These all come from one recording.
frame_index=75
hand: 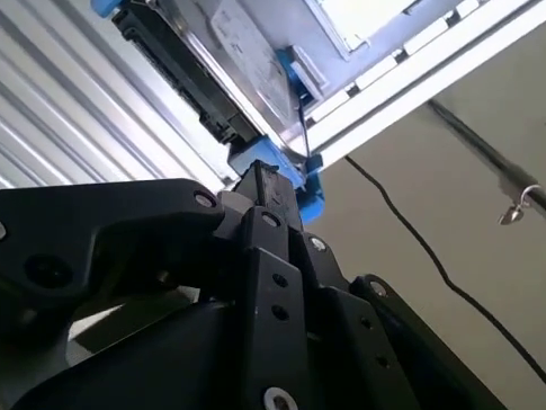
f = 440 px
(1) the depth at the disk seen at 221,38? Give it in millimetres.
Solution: 190
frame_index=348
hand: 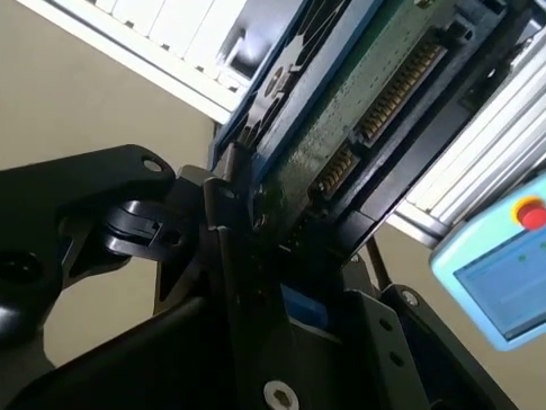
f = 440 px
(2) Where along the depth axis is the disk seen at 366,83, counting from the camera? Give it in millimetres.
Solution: 106
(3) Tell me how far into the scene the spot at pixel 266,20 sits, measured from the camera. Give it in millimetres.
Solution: 430
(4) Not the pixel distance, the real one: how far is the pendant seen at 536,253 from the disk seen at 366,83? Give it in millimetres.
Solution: 532
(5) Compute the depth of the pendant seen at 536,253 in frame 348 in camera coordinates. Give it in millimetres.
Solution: 542
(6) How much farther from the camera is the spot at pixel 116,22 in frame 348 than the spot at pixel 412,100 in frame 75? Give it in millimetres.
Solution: 102
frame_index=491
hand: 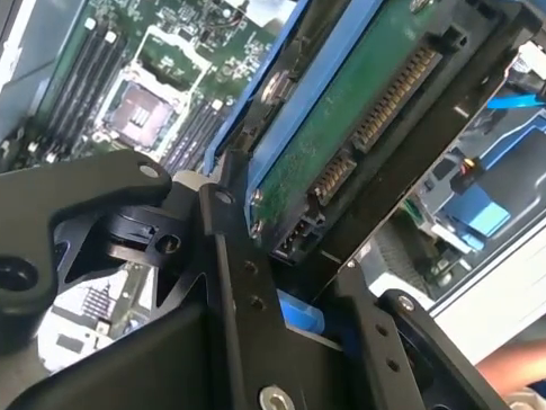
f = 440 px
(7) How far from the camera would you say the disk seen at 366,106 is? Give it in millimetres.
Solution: 100
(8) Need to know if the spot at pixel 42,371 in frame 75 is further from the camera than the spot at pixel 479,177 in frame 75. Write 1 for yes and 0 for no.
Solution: 0
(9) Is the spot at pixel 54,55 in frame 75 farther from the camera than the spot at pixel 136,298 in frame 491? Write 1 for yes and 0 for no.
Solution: 0
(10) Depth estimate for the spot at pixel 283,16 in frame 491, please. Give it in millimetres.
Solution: 338
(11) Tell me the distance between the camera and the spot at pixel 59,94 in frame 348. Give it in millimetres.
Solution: 1293
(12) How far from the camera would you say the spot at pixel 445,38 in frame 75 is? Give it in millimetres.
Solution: 312
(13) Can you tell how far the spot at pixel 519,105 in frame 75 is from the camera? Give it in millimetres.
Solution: 1212
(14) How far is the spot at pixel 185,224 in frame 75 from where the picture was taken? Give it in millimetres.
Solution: 97
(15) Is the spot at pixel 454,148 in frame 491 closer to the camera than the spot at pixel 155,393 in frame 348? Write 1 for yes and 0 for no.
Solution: 0
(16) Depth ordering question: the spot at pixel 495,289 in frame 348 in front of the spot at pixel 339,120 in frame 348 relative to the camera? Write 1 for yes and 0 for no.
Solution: 0
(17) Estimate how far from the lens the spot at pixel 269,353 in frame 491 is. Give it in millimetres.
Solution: 70
